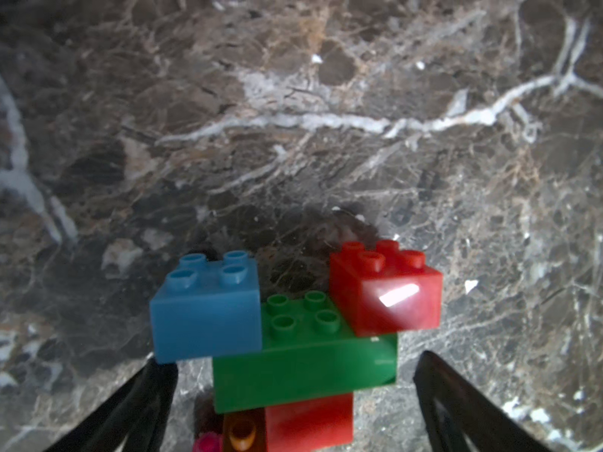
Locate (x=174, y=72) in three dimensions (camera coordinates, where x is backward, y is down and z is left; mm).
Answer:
(-91, -54, 47)

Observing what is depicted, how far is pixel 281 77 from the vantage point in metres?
0.10

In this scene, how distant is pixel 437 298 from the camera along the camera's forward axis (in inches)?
3.56

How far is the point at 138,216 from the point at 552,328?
22.2 centimetres

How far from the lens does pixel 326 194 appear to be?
0.11 meters

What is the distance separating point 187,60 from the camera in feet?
0.30

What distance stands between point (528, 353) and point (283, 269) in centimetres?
15.1

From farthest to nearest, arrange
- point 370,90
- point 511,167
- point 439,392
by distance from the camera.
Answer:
point 511,167 > point 370,90 > point 439,392

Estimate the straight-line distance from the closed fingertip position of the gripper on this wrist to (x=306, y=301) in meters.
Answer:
0.02

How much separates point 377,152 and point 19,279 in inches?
5.89

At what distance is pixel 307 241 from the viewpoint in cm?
11.3

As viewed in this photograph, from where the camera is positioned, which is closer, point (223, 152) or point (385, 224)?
point (223, 152)

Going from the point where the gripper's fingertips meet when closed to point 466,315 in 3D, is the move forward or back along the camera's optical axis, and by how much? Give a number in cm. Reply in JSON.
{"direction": "forward", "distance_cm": 4.2}

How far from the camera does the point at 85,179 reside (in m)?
0.09

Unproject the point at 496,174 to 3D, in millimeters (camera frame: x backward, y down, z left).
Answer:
(-128, -24, -95)

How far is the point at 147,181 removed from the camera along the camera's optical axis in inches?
3.75

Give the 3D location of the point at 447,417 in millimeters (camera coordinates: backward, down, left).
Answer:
(-84, 57, -46)

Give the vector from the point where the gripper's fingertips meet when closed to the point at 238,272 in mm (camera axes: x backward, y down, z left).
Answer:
(14, -34, 17)

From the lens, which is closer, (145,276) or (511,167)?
(145,276)

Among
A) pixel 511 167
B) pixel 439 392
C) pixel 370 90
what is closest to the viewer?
pixel 439 392

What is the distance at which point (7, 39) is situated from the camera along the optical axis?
79 millimetres

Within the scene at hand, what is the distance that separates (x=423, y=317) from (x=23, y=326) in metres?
0.15

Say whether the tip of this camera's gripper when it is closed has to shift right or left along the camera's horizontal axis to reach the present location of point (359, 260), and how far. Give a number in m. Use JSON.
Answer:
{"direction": "right", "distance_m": 0.025}

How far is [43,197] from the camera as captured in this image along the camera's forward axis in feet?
0.29

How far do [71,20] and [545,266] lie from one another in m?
0.24

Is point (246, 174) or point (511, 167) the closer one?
point (246, 174)

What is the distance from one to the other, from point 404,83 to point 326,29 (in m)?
0.04
